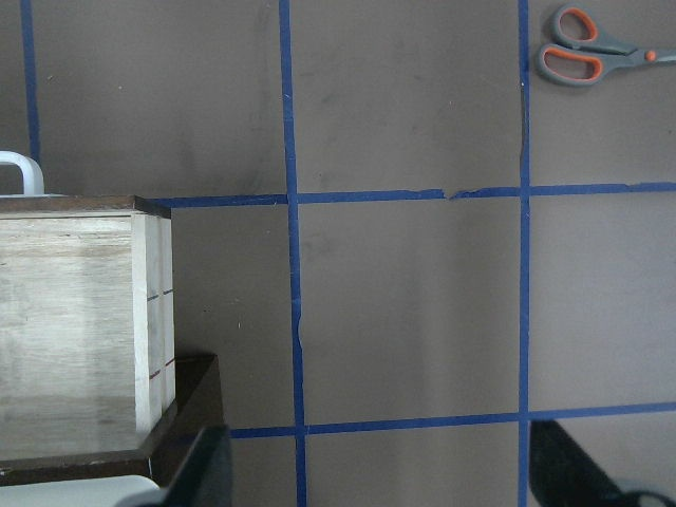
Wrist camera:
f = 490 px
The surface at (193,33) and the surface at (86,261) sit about 25 cm from each other.
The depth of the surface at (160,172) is 48 cm.
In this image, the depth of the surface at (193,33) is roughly 47 cm.
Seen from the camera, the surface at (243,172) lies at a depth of 48 cm.
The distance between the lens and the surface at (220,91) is 47 cm.
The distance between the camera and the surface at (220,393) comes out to 49 cm.
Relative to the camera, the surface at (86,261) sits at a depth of 36 cm.
